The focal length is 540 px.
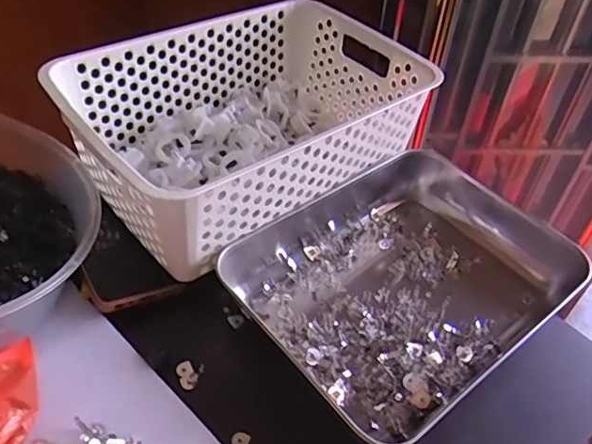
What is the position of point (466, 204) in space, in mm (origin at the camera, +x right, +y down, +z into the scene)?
(161, -16, 510)

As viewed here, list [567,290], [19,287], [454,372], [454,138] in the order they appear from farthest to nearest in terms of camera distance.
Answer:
[454,138] > [567,290] > [454,372] > [19,287]

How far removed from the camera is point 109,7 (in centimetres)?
127.3

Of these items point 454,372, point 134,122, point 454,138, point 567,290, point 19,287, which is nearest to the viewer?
point 19,287

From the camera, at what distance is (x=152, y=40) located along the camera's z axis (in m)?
0.50

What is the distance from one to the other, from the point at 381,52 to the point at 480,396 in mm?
340

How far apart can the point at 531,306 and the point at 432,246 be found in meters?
0.10

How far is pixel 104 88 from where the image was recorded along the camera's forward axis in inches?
19.30

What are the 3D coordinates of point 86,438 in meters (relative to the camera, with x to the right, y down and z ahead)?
(-0.137, 0.142, 0.345)

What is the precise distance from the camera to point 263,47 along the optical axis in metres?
0.59

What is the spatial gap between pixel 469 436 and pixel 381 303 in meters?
0.12

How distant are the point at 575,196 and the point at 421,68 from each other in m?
0.57

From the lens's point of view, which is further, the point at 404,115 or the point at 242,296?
the point at 404,115

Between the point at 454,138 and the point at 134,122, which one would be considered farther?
the point at 454,138

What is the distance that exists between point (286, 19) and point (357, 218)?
25.8 centimetres

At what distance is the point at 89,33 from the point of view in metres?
1.32

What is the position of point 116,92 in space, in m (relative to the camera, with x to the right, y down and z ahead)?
(-0.167, -0.120, 0.501)

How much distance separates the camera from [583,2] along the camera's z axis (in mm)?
711

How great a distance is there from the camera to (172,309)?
17.00 inches

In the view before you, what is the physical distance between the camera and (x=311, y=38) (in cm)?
61.3

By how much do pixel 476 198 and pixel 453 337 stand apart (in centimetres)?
14.4

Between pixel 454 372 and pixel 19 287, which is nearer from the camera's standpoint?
pixel 19 287

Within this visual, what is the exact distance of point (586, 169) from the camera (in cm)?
88.8
